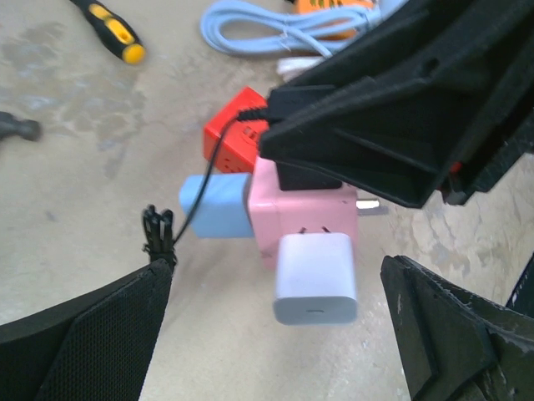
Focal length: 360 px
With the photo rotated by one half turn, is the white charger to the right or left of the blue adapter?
left

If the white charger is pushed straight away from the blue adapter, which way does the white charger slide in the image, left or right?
right

